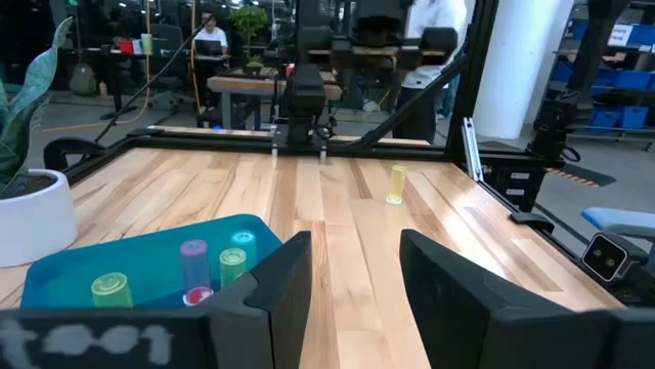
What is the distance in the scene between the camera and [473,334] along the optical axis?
63 millimetres

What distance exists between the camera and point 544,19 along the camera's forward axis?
10.385 ft

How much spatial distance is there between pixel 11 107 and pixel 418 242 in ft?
1.388

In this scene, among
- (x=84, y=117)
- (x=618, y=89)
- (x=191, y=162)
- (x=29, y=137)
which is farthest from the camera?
(x=618, y=89)

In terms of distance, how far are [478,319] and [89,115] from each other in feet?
14.288

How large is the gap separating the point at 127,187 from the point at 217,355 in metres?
0.592

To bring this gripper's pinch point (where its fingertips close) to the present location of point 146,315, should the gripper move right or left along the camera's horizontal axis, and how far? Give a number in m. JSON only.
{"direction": "left", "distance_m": 0.030}

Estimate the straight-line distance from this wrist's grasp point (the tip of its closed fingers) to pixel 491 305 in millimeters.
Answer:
53

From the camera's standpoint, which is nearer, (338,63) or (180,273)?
(180,273)

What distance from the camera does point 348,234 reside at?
0.451 meters

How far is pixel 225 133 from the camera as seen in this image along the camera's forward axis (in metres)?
0.827

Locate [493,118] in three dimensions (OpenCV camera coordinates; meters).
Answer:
(1.747, -0.752, 3.524)

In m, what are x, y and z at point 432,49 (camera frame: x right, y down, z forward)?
(0.120, -0.163, 0.386)

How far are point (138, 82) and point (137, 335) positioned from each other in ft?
14.566

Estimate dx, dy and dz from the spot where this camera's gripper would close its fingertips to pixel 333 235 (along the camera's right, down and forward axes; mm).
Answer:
(-6, 43, 338)

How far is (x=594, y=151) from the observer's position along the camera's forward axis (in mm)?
3708

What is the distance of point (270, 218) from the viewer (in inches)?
18.61

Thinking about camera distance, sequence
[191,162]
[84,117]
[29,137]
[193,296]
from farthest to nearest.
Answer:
[84,117] > [191,162] > [29,137] > [193,296]

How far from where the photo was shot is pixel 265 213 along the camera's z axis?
0.488 meters

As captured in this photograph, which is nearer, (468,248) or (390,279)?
(390,279)

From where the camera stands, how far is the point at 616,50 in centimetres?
368.4

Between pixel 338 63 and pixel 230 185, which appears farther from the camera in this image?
pixel 230 185

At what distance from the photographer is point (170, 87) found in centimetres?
370.5

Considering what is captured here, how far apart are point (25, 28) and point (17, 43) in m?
0.187

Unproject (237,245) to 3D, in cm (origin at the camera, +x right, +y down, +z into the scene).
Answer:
(-8.7, 5.3, 31.2)

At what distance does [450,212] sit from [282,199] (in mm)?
274

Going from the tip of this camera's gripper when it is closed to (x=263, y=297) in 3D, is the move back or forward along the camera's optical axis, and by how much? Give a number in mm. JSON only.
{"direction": "back", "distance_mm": 46}
